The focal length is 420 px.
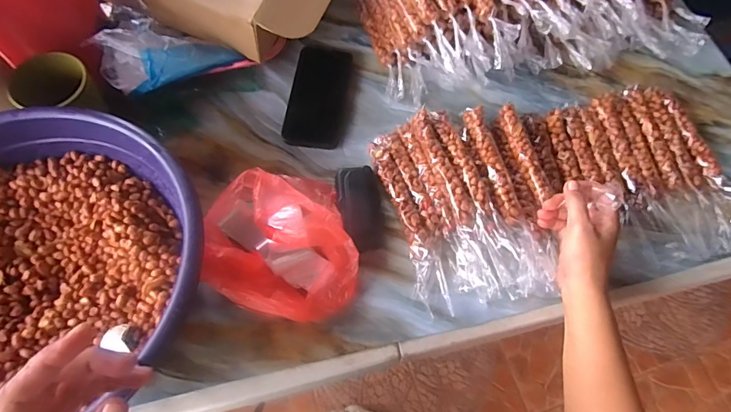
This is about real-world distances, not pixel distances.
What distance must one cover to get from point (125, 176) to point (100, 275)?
0.366 feet

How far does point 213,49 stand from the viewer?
21.72 inches

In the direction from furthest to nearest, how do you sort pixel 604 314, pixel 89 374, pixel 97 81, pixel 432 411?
pixel 432 411 > pixel 97 81 > pixel 604 314 > pixel 89 374

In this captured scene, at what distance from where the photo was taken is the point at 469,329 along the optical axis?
0.454 m

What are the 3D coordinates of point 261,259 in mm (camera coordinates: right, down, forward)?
(-115, 60, 465)

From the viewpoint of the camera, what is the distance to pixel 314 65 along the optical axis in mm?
605

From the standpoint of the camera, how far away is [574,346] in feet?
1.347

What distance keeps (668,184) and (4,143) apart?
77.0 cm

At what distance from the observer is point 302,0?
538 mm

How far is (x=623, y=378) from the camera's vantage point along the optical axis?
0.375m

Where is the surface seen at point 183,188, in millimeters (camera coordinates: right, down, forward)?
(-178, -17, 410)

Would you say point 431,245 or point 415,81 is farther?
point 415,81

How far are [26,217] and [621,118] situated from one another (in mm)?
730

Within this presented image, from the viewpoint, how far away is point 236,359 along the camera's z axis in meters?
0.438

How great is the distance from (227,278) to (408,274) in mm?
202

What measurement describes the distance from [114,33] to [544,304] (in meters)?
0.604

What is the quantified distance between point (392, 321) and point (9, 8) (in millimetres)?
510

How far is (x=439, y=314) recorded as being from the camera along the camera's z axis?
18.23 inches

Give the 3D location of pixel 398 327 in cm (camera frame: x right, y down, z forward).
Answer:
(3.5, 13.1, 45.3)

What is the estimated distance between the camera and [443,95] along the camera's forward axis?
0.606 meters

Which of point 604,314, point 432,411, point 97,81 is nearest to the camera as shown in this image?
point 604,314

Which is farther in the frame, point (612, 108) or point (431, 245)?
point (612, 108)

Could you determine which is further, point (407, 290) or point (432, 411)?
point (432, 411)
